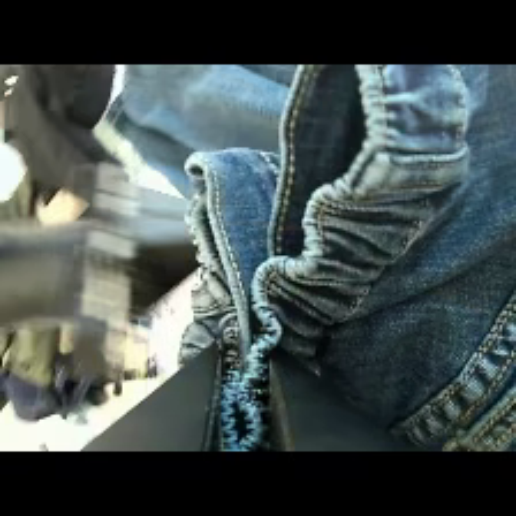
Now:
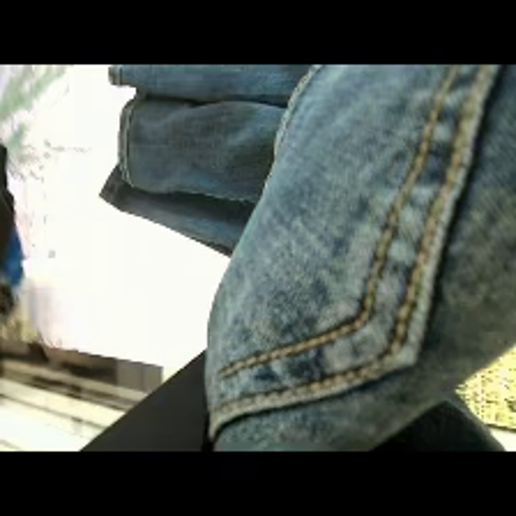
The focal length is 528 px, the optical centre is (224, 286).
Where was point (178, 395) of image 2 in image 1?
on the gripper
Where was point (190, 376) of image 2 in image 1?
on the gripper
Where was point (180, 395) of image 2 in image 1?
on the gripper
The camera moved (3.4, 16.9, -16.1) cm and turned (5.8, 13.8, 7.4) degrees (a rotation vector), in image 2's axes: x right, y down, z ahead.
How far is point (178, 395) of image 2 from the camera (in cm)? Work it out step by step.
Match in image 1: it moves with the camera, so can't triangulate
Depth by eye ≈ 14.4 cm
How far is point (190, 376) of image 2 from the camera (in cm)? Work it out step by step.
Match in image 1: it moves with the camera, so can't triangulate
Depth by eye ≈ 15.6 cm
